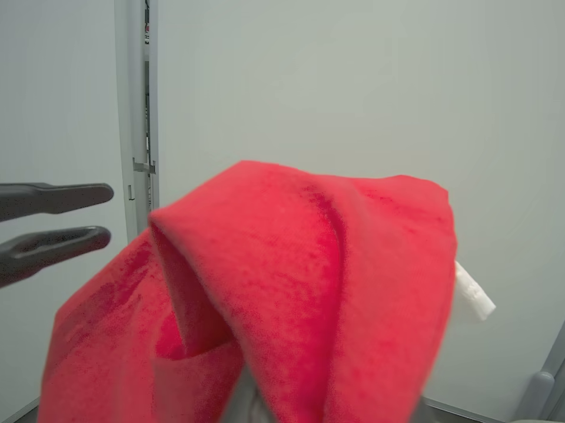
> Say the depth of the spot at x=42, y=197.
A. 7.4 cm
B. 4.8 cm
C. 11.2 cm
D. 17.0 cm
D
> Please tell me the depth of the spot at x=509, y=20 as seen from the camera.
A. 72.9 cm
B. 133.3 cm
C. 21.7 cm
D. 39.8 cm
D
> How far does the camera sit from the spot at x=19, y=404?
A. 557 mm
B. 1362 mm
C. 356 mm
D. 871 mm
A
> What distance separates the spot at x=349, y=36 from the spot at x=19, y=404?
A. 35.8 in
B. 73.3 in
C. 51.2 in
A
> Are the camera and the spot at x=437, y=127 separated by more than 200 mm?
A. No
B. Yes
B
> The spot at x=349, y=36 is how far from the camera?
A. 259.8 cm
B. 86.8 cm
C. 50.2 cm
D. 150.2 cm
C
